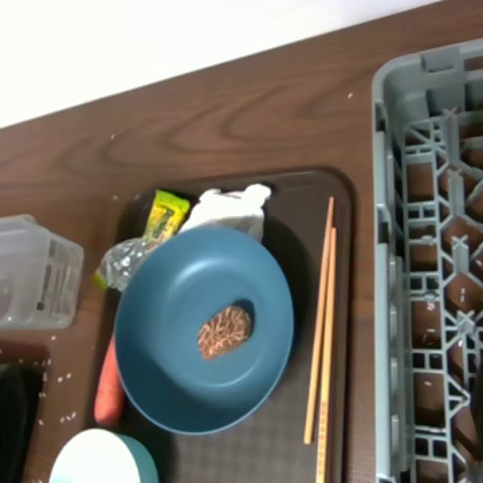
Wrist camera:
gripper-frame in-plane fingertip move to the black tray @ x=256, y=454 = 0.4 cm right; 28.6 cm down
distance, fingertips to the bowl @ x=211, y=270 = 39.6 cm
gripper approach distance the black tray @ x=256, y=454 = 21.8 cm
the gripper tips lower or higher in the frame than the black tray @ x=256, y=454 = higher
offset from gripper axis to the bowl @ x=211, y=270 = 4.6 cm left; 16.3 cm down
